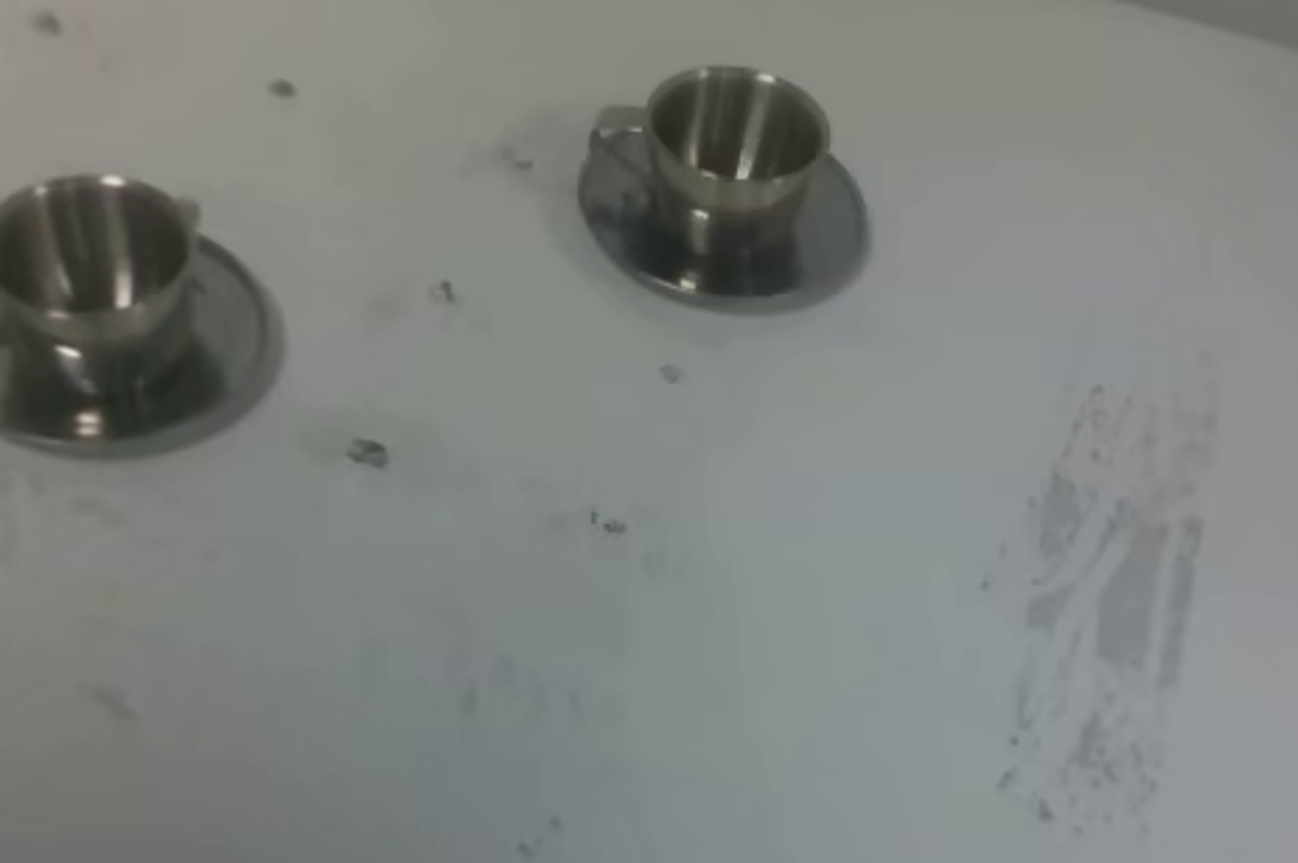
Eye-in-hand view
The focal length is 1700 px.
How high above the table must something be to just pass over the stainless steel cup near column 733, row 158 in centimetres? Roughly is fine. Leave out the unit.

4

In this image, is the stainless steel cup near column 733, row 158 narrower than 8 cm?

Yes.

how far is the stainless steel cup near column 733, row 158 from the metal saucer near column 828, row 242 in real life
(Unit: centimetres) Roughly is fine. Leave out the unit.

4

